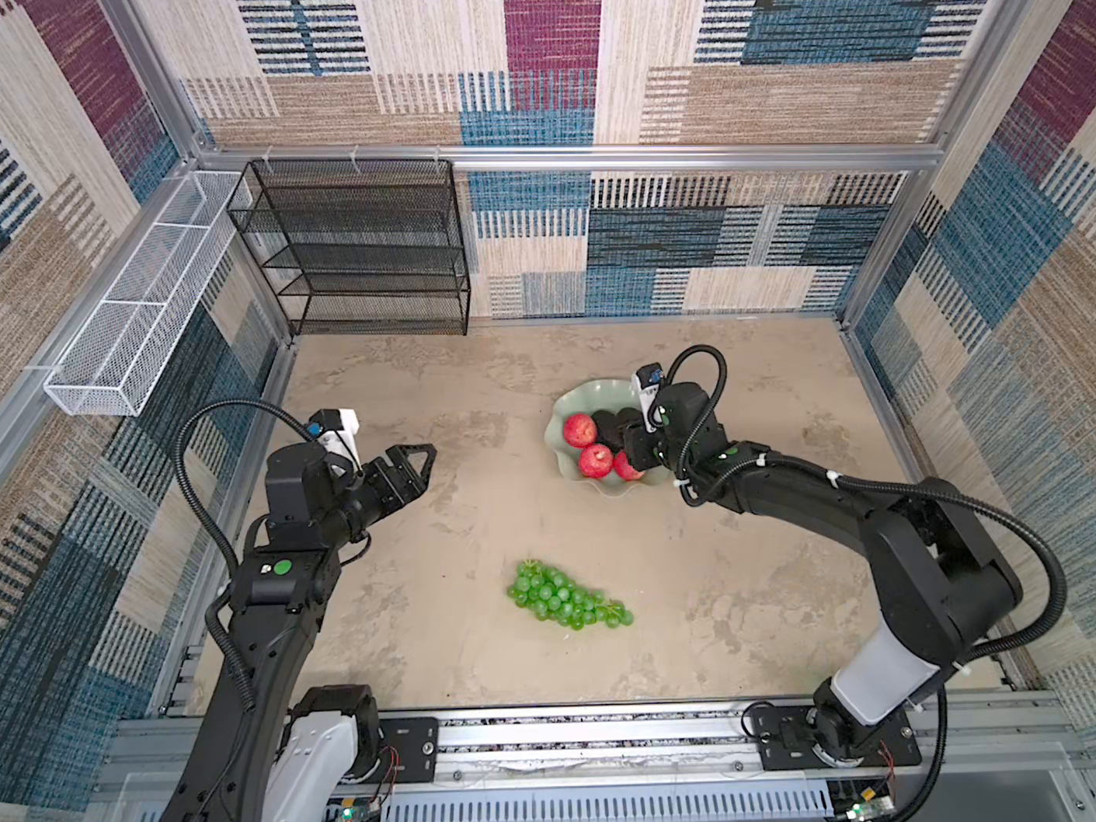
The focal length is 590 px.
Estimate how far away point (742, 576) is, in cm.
89.1
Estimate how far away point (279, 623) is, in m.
0.506
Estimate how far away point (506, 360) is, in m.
1.171
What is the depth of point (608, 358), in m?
1.173
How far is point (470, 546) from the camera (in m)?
0.930
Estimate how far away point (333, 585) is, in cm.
57.5
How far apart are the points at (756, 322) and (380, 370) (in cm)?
78.1
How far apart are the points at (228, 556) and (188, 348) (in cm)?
49.2
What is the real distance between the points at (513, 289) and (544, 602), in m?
0.638
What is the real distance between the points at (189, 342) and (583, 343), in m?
0.699
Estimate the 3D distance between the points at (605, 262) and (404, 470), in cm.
65.7
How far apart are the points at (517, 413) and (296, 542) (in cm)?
55.4
